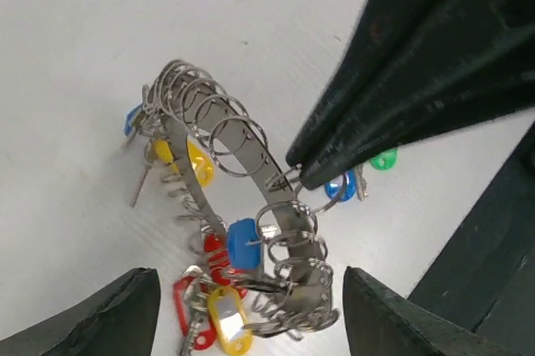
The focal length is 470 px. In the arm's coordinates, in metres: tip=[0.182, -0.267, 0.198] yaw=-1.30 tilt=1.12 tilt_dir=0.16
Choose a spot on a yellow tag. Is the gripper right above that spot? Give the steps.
Yellow tag: pixel (223, 302)
Going straight down, the gripper lands at: (198, 303)
Gap right in the image ≈ 0.016 m
Gap up in the image ≈ 0.001 m
Image right, in the arm's axes = (cos(yaw), sin(yaw)) = (cos(-1.30), sin(-1.30)) = (0.267, -0.964)
Image up, in the arm's axes = (-sin(yaw), cos(yaw)) = (0.964, 0.267)
Move = gap right × image right + gap up × image up = 0.016 × (0.267, -0.964) + 0.001 × (0.964, 0.267) = (0.005, -0.015) m
Target = tip + move = (0.182, -0.267) + (0.005, -0.015) = (0.187, -0.282) m
Distance to move = √(0.005² + (-0.015)²) = 0.016 m
Lined up (within 0.02 m)? 0.016 < 0.02, so yes
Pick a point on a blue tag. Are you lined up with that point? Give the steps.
Blue tag: pixel (128, 120)
Going straight down, the gripper lands at: (198, 303)
Gap right in the image ≈ -0.051 m
Gap up in the image ≈ 0.117 m
Image right, in the arm's axes = (cos(yaw), sin(yaw)) = (cos(-1.30), sin(-1.30)) = (0.267, -0.964)
Image up, in the arm's axes = (-sin(yaw), cos(yaw)) = (0.964, 0.267)
Move = gap right × image right + gap up × image up = -0.051 × (0.267, -0.964) + 0.117 × (0.964, 0.267) = (0.099, 0.080) m
Target = tip + move = (0.182, -0.267) + (0.099, 0.080) = (0.281, -0.187) m
Distance to move = √(0.099² + 0.080²) = 0.127 m
Lined up (within 0.02 m)? 0.127 ≥ 0.02, so no
